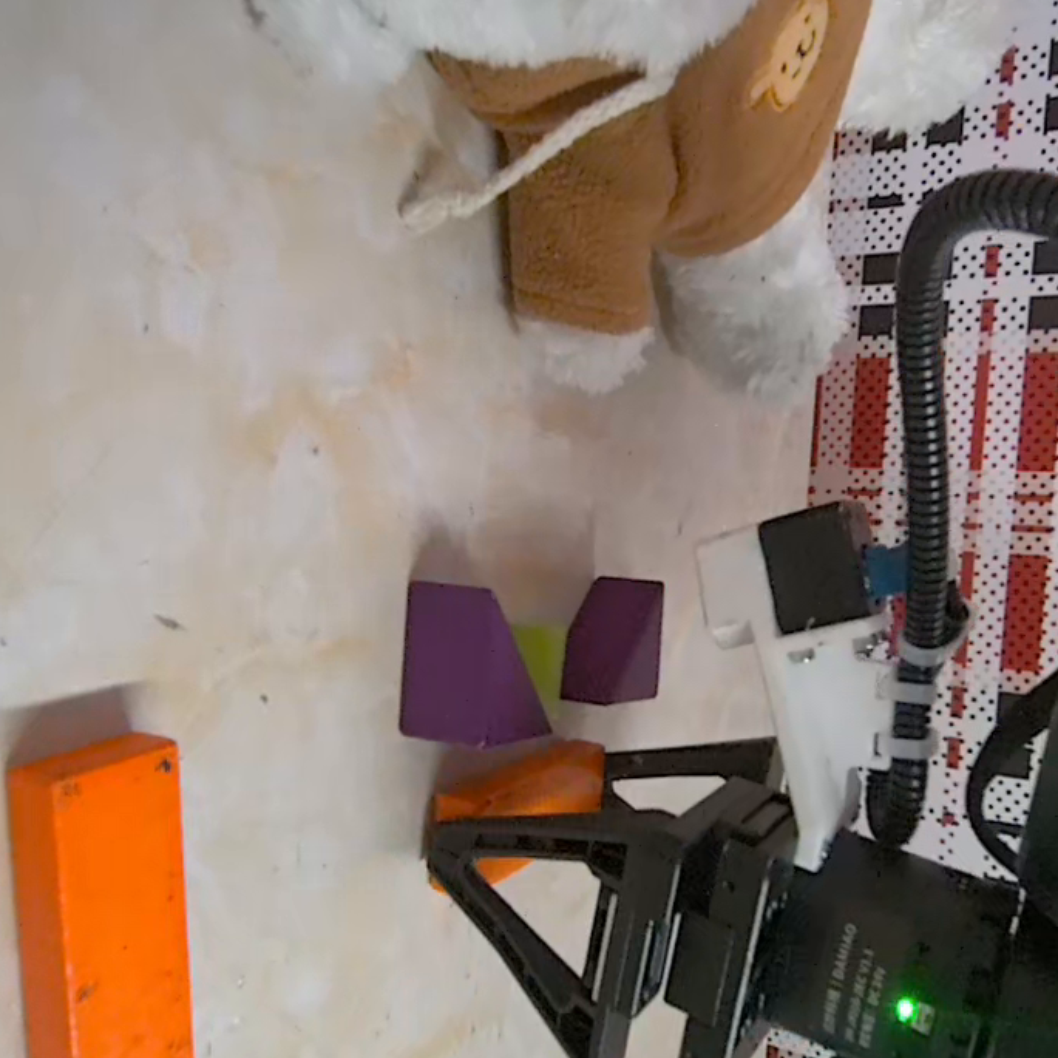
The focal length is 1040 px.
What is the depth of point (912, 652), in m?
0.28
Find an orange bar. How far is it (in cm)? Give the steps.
Position in the image: (98, 807)
Opposite edges: (23, 995), (188, 986)
Size in the image = √((188 − 23)² + (995 − 986)²) = 165 px
Physical size ≈ 3.1 cm
Distance = focal length × physical size ÷ size in the image = 1040 × 3.1 ÷ 165 = 19.5 cm
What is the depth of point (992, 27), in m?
0.38
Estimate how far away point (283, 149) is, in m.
0.24
